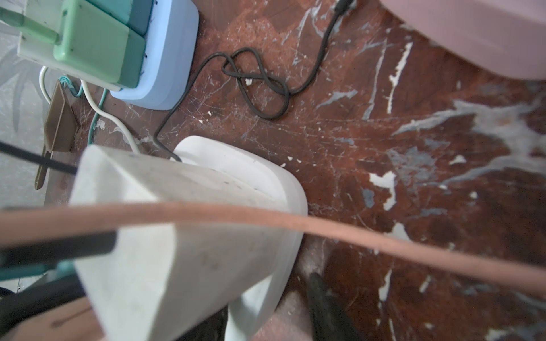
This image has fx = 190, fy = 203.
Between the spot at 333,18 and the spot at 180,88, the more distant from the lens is the spot at 180,88.
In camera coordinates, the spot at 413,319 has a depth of 3.3 in.
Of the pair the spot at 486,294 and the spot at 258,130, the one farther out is the spot at 258,130.
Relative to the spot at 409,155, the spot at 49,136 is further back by 9.9 in.
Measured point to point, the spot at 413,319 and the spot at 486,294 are 1.1 in apart.
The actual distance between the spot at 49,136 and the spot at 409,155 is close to 20.3 in.
